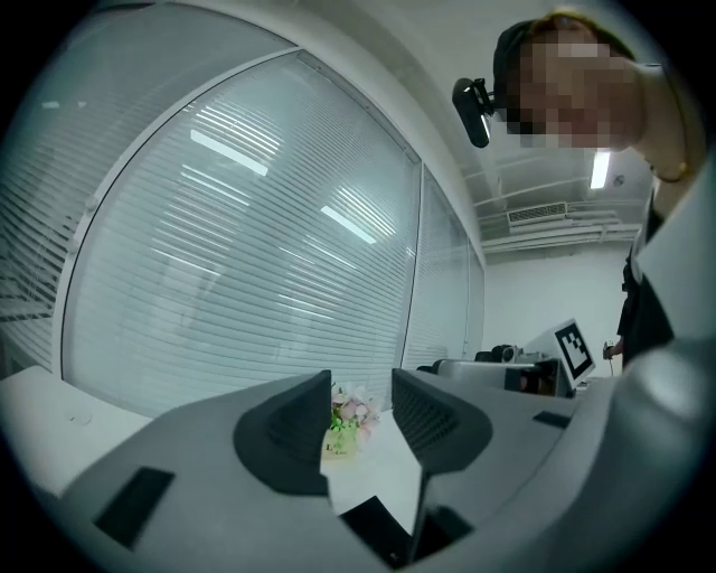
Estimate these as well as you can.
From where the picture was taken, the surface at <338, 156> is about 57 cm away.
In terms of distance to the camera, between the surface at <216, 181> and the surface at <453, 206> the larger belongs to the surface at <453, 206>.
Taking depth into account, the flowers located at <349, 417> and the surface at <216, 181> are 62 cm apart.
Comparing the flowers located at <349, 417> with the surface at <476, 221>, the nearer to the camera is the flowers located at <349, 417>.
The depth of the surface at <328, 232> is 53 cm.
